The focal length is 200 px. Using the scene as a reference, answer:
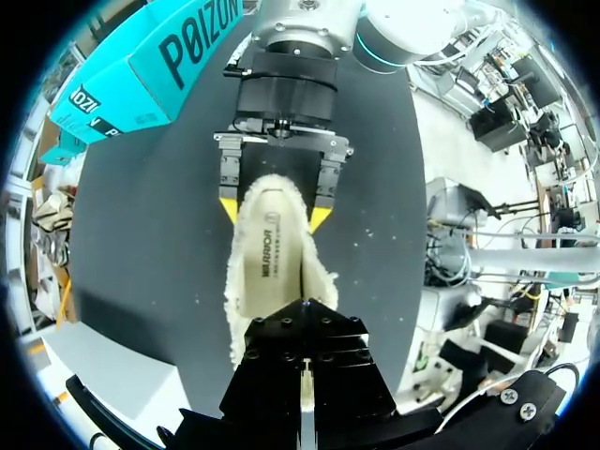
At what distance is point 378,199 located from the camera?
0.265 m

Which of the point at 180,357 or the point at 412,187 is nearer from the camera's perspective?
the point at 180,357

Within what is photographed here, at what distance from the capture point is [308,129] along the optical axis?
0.538 feet

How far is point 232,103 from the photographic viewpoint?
0.785 ft

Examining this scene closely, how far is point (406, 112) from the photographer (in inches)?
11.63

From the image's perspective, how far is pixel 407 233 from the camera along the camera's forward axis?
0.271 m

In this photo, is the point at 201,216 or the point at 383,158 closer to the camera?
the point at 201,216

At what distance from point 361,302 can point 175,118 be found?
15.31 inches

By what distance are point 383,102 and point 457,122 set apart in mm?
1939

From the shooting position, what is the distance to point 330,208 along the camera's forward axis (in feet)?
0.689

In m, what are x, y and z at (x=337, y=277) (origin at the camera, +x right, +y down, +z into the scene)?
(0.040, 0.061, 0.247)

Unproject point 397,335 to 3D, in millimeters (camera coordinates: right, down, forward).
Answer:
(146, 166, 259)

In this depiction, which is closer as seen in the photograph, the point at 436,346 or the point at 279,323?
the point at 279,323

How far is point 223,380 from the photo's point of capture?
0.208 meters

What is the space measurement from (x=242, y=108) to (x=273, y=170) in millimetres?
141

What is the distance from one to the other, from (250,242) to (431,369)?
1.778 metres

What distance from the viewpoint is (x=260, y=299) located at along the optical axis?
8.20 inches
